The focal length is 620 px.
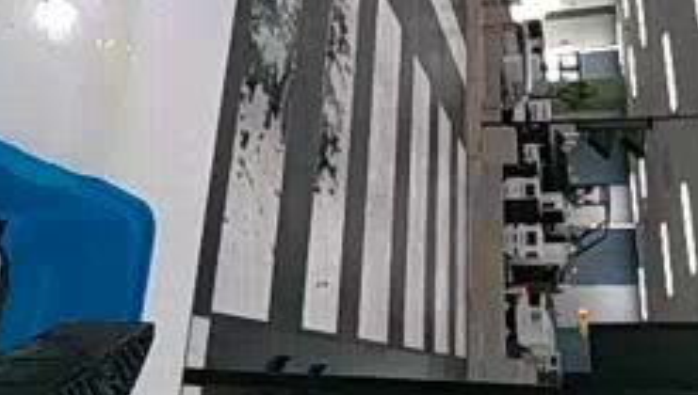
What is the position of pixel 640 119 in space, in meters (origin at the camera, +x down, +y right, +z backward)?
(-0.881, 3.301, -6.754)

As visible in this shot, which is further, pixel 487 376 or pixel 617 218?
pixel 617 218

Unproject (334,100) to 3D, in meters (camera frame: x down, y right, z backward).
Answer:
(-0.514, -0.071, -3.196)

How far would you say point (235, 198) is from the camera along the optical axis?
7.321ft

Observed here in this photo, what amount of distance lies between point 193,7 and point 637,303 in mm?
11234

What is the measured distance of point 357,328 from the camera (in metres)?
3.421

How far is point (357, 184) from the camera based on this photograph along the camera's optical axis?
348.0 cm

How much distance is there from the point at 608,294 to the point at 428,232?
693.3 cm

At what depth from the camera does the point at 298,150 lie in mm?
2749

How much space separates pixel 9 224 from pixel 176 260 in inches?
8.16

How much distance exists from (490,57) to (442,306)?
4.104m

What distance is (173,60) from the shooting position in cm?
65.1

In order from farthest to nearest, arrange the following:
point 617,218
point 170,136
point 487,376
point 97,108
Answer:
point 617,218 > point 487,376 > point 170,136 > point 97,108

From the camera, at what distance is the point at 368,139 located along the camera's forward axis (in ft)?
12.098

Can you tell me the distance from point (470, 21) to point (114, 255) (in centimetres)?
744.9

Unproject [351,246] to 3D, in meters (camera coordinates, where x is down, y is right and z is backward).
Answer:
(0.262, 0.020, -3.355)

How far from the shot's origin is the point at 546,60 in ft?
31.647

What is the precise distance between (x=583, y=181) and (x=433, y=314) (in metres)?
6.453

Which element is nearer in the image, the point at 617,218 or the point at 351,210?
the point at 351,210

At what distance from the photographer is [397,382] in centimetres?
163.4

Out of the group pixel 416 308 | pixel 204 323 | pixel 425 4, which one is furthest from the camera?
pixel 425 4

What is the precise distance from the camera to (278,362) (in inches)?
99.22

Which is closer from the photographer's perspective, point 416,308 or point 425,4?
point 416,308
